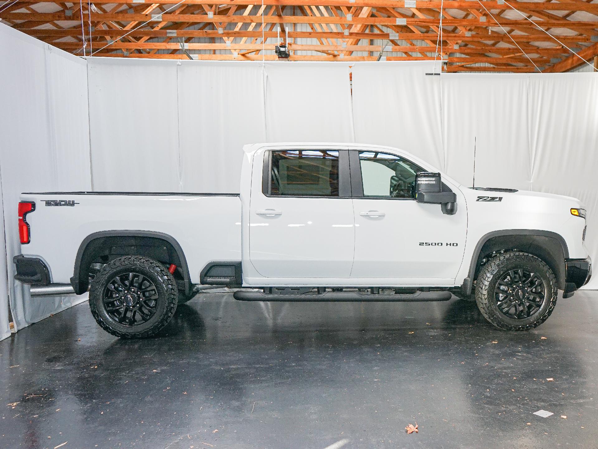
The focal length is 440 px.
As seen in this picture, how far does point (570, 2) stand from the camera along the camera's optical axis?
817 cm

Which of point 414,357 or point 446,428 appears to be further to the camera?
point 414,357

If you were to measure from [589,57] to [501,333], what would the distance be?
9480 mm

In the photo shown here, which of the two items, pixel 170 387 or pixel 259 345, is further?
pixel 259 345

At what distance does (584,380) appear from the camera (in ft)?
11.1

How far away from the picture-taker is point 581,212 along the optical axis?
4281 mm

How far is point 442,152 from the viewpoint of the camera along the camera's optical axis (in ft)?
21.5

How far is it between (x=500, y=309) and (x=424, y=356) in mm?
1055

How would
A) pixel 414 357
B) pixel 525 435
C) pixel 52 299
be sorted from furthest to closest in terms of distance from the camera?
pixel 52 299 > pixel 414 357 > pixel 525 435

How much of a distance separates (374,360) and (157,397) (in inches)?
69.5

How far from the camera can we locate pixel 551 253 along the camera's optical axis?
436cm

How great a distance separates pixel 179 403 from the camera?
3.04 m

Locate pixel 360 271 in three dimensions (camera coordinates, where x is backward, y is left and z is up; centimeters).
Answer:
(-420, -58, -44)

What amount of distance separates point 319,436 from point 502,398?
1370 millimetres

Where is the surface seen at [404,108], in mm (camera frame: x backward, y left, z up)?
(-6465, -1531, 1685)

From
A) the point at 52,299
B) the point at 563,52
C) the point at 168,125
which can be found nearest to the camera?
the point at 52,299

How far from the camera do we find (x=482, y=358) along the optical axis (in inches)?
149

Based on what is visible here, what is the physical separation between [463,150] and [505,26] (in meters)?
4.82

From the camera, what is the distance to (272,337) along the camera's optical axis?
4402 mm

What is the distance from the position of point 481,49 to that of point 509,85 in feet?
19.4

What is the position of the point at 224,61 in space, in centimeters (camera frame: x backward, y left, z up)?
(-628, 105, 230)

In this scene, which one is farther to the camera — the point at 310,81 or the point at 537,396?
the point at 310,81

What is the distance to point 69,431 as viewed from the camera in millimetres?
2705
